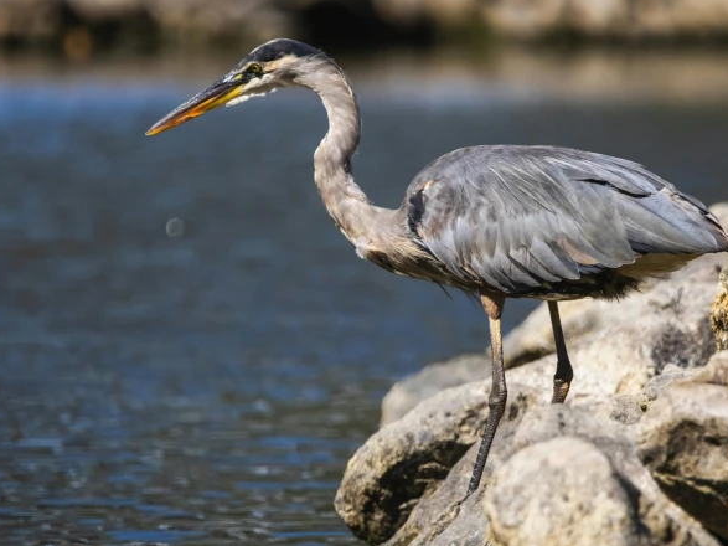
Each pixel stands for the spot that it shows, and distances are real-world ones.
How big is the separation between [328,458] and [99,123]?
110ft

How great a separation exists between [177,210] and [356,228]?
23495 millimetres

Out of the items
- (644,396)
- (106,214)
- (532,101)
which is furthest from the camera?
(532,101)

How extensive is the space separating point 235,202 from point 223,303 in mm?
10797

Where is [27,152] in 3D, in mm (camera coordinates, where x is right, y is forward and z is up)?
(-4870, 46415, 1752)

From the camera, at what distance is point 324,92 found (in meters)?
15.4

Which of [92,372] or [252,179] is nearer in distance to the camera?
[92,372]

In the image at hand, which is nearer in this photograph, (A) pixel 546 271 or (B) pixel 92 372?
(A) pixel 546 271

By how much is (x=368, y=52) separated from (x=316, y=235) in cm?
4361

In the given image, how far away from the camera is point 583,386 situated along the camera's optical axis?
1511 centimetres

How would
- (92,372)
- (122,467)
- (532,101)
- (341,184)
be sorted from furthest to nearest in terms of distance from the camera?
1. (532,101)
2. (92,372)
3. (122,467)
4. (341,184)

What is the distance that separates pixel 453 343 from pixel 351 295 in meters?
4.09

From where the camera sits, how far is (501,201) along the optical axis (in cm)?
1392

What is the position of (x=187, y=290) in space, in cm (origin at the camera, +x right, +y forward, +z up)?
(-163, 2958, -17)

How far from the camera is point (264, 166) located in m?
45.1

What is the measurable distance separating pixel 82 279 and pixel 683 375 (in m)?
18.7

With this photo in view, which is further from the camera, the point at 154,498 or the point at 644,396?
the point at 154,498

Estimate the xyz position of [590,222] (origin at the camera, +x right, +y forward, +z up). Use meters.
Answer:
(0.96, 13.54, 0.21)

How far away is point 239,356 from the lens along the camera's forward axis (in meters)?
24.4

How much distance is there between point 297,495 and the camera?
1687cm

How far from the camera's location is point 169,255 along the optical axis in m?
33.1

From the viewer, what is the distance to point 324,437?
1935 cm

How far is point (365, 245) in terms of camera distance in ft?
48.8
